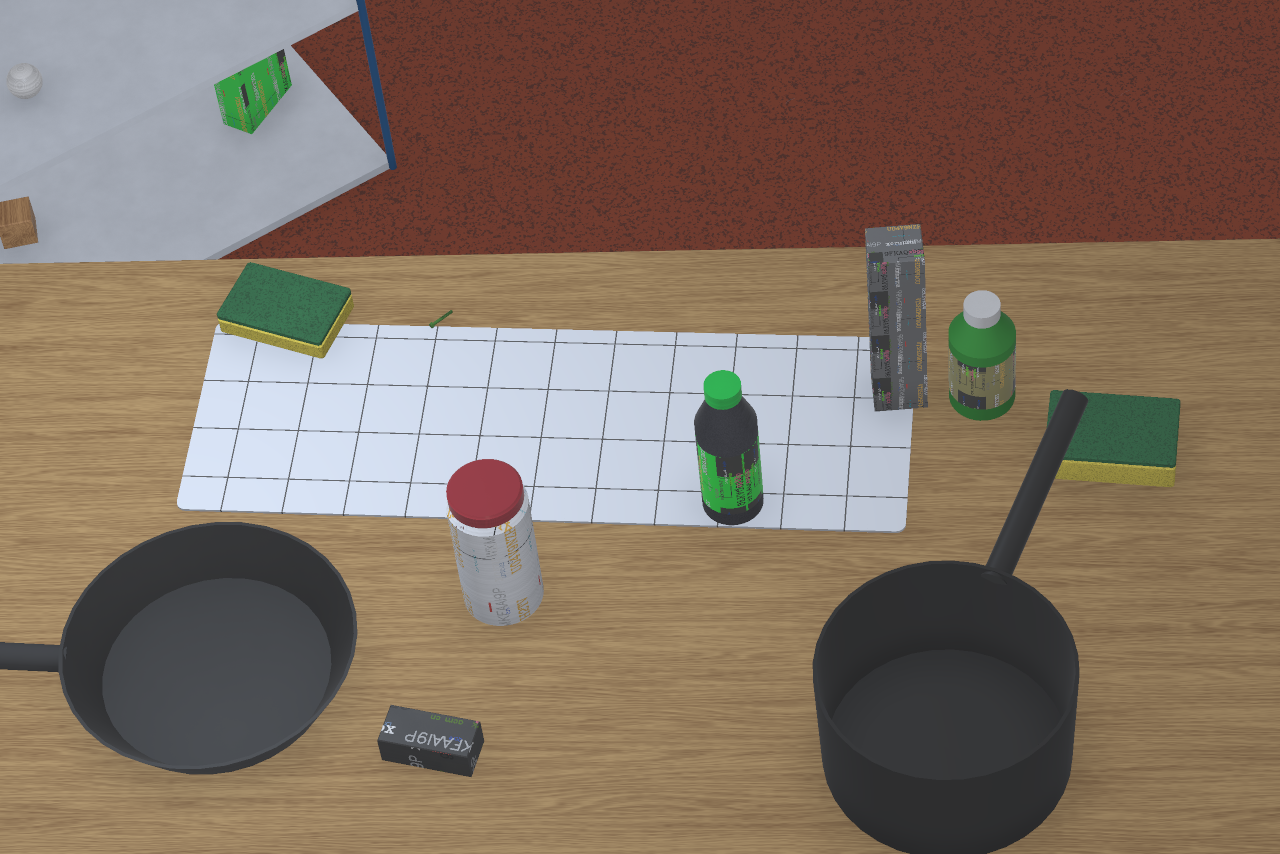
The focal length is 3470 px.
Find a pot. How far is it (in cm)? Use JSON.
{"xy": [953, 690], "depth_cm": 272.4}
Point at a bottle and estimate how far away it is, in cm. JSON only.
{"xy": [728, 451], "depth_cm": 276.8}
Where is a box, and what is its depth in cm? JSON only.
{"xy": [430, 740], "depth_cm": 270.2}
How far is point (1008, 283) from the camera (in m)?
2.99
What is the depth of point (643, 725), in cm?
273.1
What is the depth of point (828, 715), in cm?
258.6
